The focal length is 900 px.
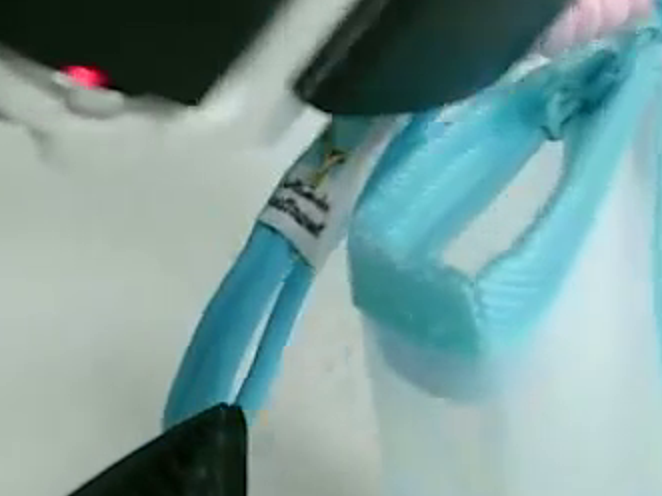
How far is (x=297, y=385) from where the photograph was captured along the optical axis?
13.48 inches

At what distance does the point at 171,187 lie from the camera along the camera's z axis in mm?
419

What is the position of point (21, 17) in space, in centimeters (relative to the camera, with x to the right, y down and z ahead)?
(-2.6, -1.9, 7.7)

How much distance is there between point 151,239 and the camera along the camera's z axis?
39.2 centimetres

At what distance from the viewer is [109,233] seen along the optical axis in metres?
0.391

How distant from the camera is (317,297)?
37.6cm

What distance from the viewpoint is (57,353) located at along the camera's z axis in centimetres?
33.9

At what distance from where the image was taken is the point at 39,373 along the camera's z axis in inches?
13.04

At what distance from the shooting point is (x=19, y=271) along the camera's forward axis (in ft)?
1.208

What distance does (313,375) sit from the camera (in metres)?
0.347
